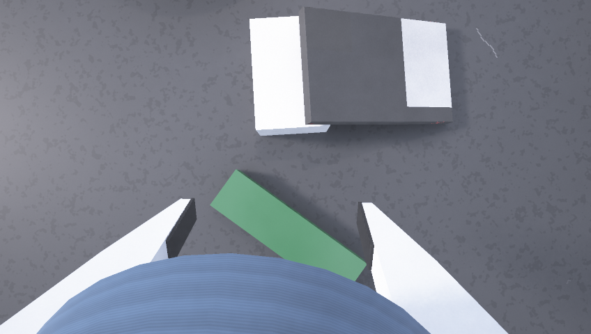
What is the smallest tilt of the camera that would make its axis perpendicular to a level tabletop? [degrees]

2 degrees

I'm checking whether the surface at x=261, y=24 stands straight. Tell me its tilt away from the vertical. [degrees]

90 degrees

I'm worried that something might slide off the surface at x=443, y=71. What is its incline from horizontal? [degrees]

21 degrees

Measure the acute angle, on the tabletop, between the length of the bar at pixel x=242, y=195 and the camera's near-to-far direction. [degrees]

50 degrees

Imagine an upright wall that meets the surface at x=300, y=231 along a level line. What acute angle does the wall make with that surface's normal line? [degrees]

0 degrees

